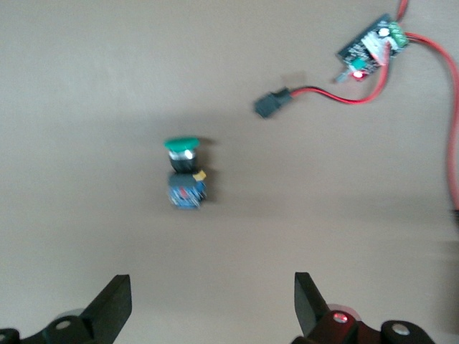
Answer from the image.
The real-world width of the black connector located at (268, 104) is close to 2 centimeters.
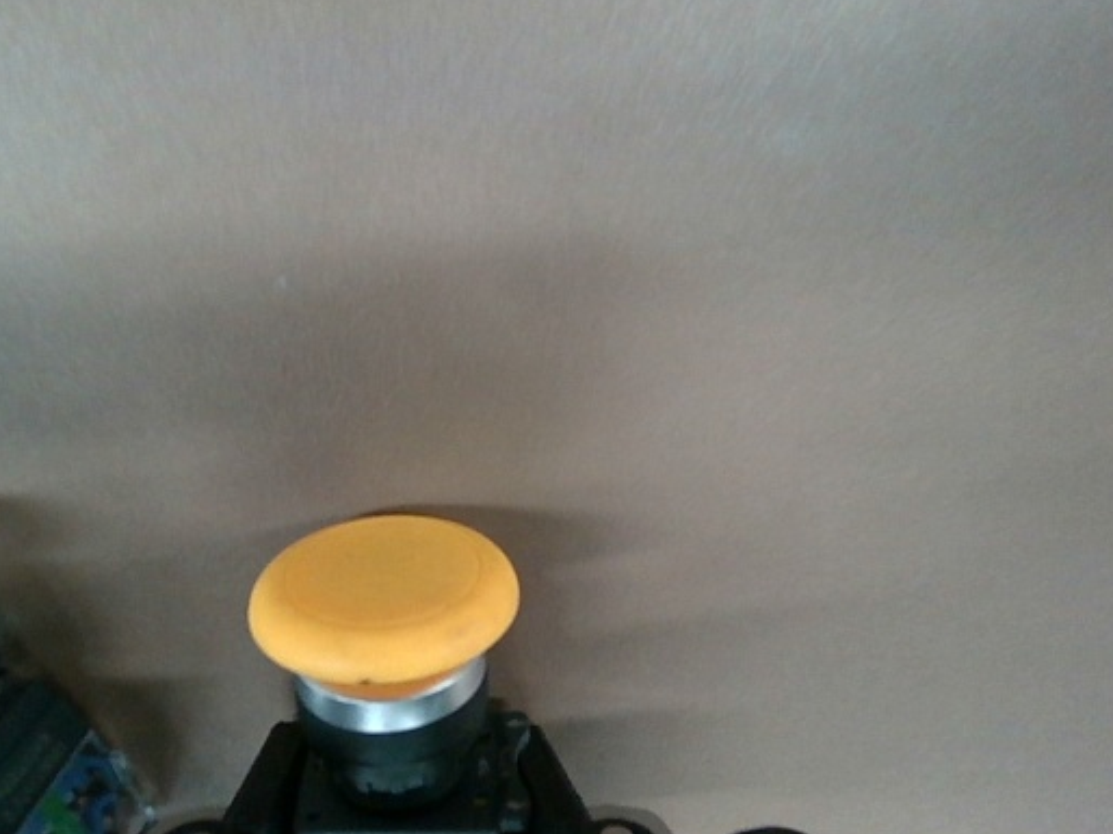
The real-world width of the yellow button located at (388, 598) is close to 4 centimeters.
